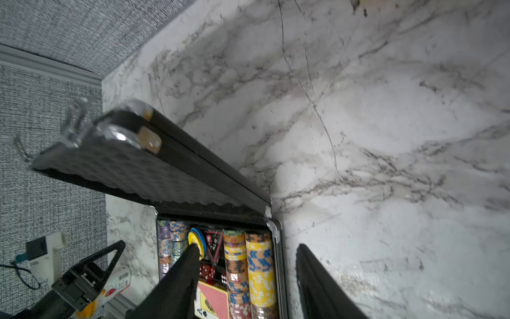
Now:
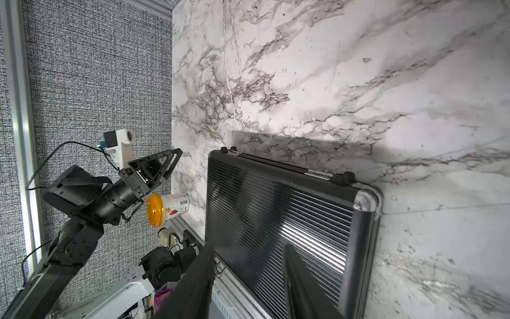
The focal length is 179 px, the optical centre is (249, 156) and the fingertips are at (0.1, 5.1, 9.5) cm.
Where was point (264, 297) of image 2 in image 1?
out of view
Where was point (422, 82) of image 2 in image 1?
[285, 141]
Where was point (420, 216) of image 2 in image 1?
[305, 233]
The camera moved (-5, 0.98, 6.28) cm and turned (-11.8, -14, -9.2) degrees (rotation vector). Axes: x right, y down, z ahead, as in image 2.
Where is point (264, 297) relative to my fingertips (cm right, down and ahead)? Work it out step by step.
Match in image 1: out of view, so can't triangulate
Depth by eye ≈ 29.0 cm
Right of the camera ≈ 2.5 cm
Down from the camera ≈ 21.4 cm
Offset = (right, down, depth) - fingertips = (2.5, 21.4, 29.0) - (0.1, 5.1, 9.5) = (2.4, 16.3, 19.5) cm
Between the fingers? no
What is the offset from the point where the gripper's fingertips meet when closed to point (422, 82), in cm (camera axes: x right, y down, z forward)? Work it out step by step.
Match in image 1: (285, 141)
Lens distortion: small
Corrected for the turn = (285, 141) rotated by (11.8, 14, 9.2) degrees = (342, 110)
Disparity in x = 342 - 422 = -80 px
Pixels from centre = 342 - 249 = 93 px
Depth = (focal length × move right - pixels from centre × move ahead) / disparity = (179 × (-5) - 93 × 6.28) / (-80) = (-895 - 584.04) / (-80) = -1479.04 / (-80) = 18.5 cm
Right of the camera ≈ 17.9 cm
Down from the camera ≈ -7.1 cm
Offset = (right, down, depth) - fingertips = (17.9, -7.1, 18.5) - (0.1, 5.1, 9.5) = (17.8, -12.2, 9.0) cm
Between the fingers? no
